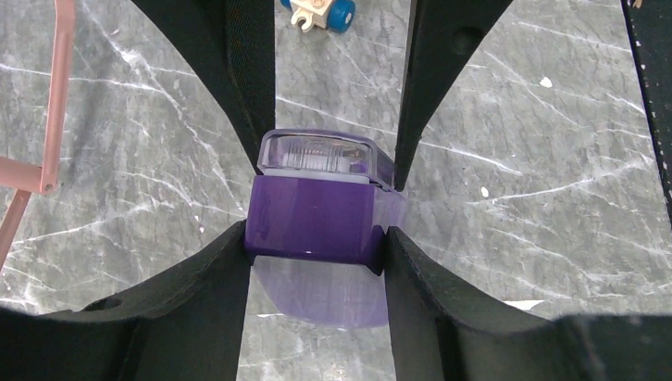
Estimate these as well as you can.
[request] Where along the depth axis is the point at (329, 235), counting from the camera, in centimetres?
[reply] 12 centimetres
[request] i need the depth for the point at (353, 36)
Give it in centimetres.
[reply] 35 centimetres
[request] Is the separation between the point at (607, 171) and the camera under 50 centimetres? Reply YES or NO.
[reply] YES
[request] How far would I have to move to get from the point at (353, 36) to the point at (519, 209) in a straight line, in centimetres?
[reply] 20 centimetres
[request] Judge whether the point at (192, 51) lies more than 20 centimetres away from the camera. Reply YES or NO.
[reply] NO
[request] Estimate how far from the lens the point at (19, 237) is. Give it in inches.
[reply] 13 inches
